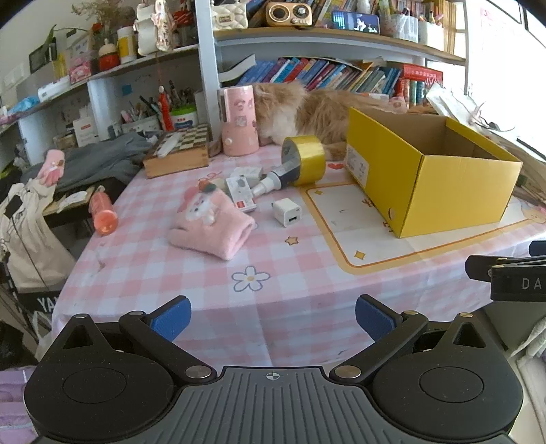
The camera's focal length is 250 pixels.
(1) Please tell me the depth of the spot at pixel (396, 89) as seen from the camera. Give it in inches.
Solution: Somewhere near 28.9 in.
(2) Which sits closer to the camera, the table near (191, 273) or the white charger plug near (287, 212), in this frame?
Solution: The table is nearer the lens.
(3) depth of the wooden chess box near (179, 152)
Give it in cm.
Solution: Estimated at 49.9 cm.
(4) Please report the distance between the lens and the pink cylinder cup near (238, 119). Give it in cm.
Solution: About 51.2 cm.
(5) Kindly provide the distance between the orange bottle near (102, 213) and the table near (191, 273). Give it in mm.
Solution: Close to 196 mm.
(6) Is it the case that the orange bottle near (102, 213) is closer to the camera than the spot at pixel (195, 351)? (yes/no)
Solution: no
